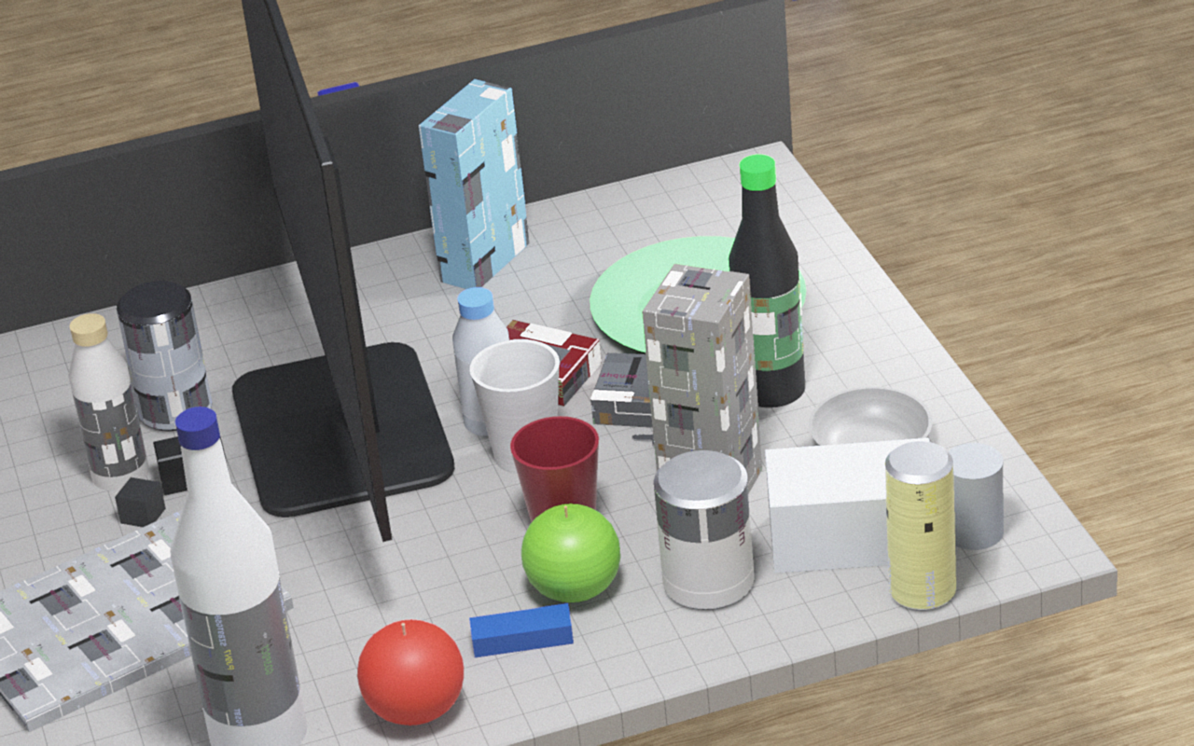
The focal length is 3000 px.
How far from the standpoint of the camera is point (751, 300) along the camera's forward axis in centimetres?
255.8

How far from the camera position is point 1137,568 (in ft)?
11.03

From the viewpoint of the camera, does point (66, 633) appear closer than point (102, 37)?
Yes

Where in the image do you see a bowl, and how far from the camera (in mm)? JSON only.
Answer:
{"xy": [869, 417], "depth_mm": 2585}

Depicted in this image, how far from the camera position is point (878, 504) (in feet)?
7.85

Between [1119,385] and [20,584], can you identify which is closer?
[20,584]

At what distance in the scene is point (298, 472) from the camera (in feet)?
8.48

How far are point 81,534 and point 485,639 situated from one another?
15.88 inches

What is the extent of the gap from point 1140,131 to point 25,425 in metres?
1.94

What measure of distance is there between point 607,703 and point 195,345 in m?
0.56

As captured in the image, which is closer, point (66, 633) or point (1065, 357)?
point (66, 633)

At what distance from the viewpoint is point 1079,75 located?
4.26 meters

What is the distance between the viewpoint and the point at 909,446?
2.33m

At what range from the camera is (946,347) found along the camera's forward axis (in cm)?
374.4

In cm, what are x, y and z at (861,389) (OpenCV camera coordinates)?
(22.8, 1.4, 258.6)

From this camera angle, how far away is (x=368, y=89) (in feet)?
9.24

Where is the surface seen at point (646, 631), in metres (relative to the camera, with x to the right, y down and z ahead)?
(0.040, 0.206, 2.386)

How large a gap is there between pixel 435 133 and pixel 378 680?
2.080 ft
